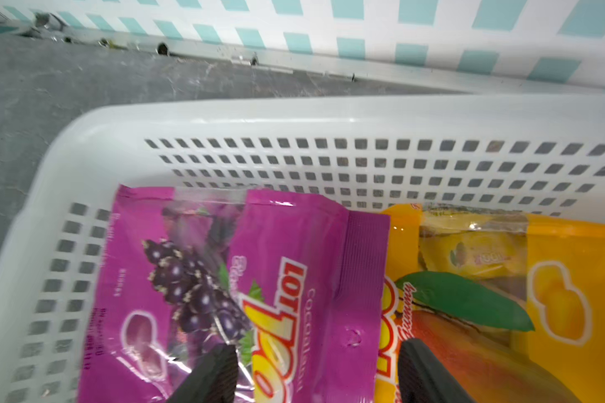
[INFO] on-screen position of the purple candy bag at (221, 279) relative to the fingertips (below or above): above
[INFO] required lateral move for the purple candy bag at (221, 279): left
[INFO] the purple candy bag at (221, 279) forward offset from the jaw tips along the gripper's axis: 59mm
